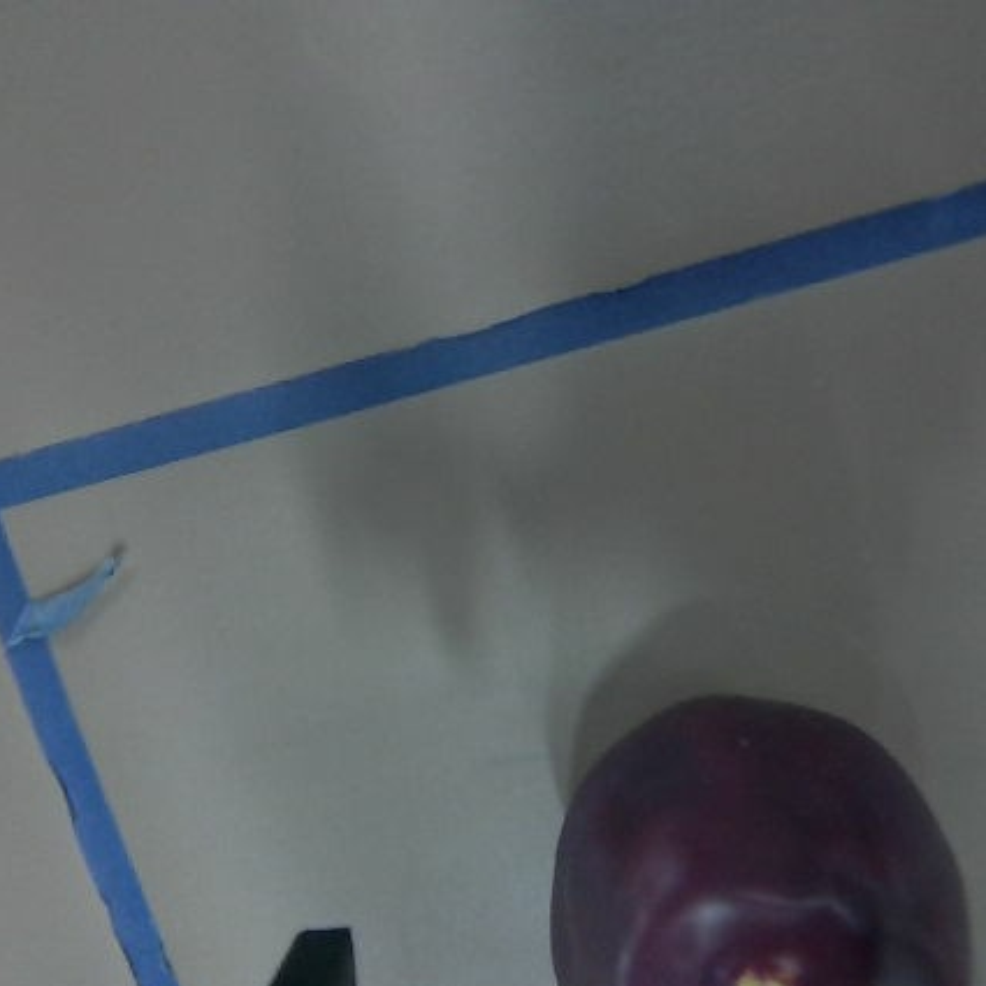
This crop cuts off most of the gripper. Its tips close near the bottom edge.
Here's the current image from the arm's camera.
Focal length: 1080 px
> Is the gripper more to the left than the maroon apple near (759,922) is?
yes
